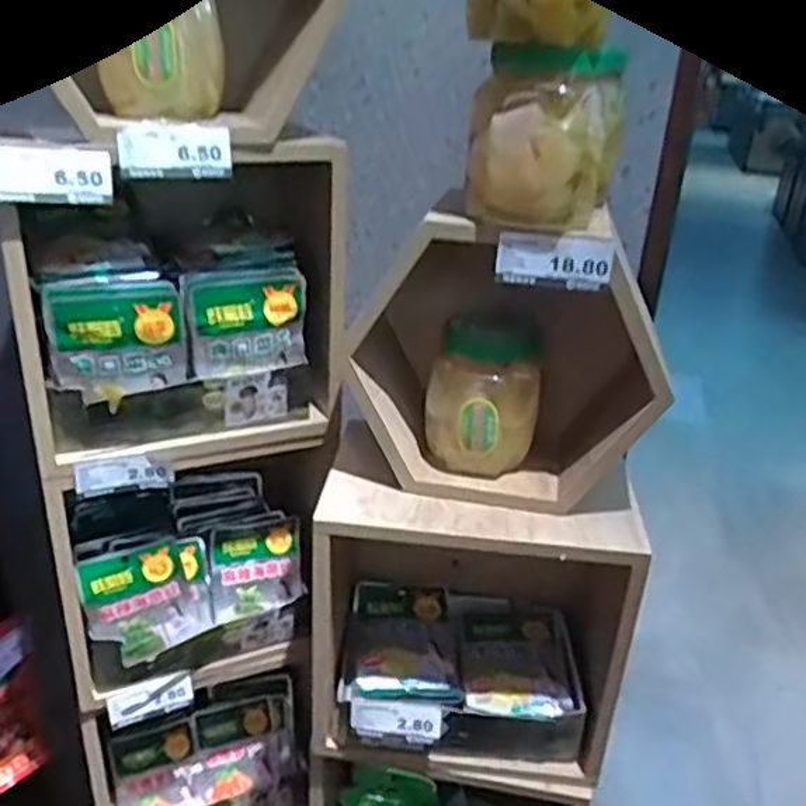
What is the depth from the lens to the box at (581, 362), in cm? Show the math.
Edge pixels: (343, 375), (668, 375)
True size across the view ≈ 29.3 cm
Size in pixels = 668 - 343 = 325 px
Focal length ≈ 780 px
Depth = focal length × true size / size in pixels = 780 × 29.3 / 325 = 70.3 cm
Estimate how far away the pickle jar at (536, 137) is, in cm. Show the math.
Edge pixels: (546, 45), (546, 231)
True size across the view ≈ 14.6 cm
Size in pixels = 231 - 45 = 186 px
Depth = focal length × true size / size in pixels = 780 × 14.6 / 186 = 61.2 cm
